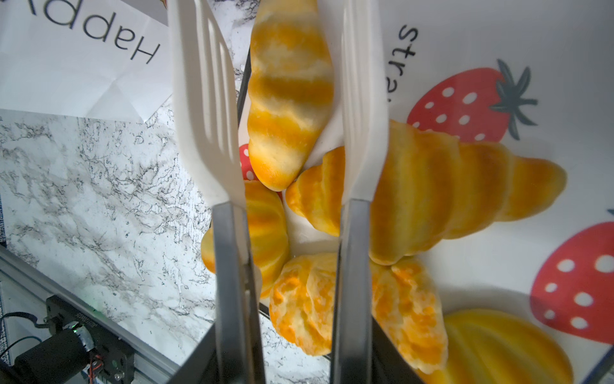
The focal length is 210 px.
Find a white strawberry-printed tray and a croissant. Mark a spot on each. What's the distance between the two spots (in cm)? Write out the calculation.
White strawberry-printed tray: at (497, 71), depth: about 12.5 cm
Croissant: at (291, 90), depth: about 13.2 cm
Offset in the image plane: about 12.1 cm
Depth offset = 13.2 - 12.5 = 0.7 cm
Distance = sqrt(offset in the image plane^2 + depth offset^2) = sqrt(12.1^2 + 0.7^2) = 12.1 cm
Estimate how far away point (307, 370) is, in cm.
20.5
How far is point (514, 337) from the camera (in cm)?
12.2
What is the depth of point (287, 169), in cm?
15.3
